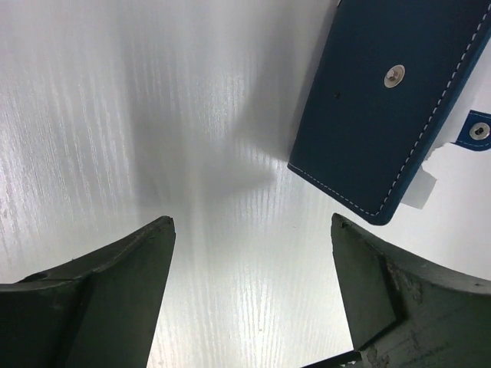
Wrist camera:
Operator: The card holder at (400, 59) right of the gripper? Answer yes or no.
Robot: yes
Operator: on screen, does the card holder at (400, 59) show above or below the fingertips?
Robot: above
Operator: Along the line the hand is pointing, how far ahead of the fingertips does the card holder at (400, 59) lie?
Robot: 0.030 meters
